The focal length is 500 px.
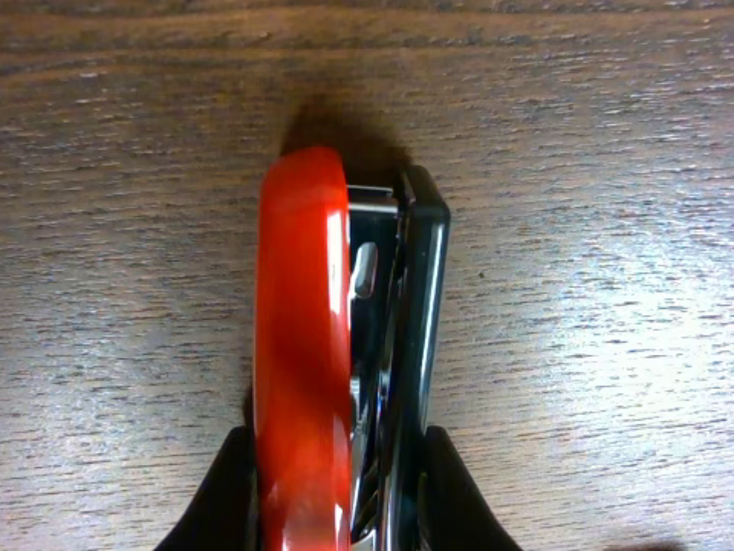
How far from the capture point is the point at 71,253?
7.7 centimetres

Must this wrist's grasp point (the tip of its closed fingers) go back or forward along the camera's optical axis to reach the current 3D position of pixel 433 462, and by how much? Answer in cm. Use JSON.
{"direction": "back", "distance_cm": 2.5}

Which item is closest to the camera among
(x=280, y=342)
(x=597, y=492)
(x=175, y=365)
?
(x=280, y=342)

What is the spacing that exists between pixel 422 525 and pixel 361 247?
0.118 ft

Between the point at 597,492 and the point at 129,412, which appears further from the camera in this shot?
the point at 597,492

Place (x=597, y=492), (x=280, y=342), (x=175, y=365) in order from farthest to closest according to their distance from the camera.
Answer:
(x=597, y=492) > (x=175, y=365) > (x=280, y=342)

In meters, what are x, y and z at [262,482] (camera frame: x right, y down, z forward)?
(-0.015, 0.030, 0.071)

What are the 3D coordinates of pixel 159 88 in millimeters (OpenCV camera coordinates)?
(-29, -26, 67)

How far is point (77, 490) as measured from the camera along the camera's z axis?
0.103 metres

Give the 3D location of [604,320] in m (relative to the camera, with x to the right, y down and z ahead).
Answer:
(0.045, 0.008, 0.095)

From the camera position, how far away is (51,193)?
0.237 ft

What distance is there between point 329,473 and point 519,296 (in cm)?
4.6

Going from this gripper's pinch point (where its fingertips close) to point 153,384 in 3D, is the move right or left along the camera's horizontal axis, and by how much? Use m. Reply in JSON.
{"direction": "left", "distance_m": 0.035}

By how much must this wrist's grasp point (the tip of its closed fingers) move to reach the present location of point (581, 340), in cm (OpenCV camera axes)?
(4.7, -2.1, 0.2)

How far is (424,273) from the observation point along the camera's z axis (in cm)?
6.6

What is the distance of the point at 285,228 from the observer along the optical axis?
0.061 m

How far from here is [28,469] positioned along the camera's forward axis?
99mm

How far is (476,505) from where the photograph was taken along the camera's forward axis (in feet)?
0.208

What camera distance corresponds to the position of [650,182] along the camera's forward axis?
8.2 cm

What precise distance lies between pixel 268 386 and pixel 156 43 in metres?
0.048

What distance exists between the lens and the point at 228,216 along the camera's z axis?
0.077 meters

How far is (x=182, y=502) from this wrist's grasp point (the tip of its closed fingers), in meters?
0.042

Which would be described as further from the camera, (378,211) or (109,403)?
(109,403)

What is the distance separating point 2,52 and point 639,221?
0.325ft

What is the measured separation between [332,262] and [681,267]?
2.64 inches

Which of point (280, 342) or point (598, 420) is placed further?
point (598, 420)
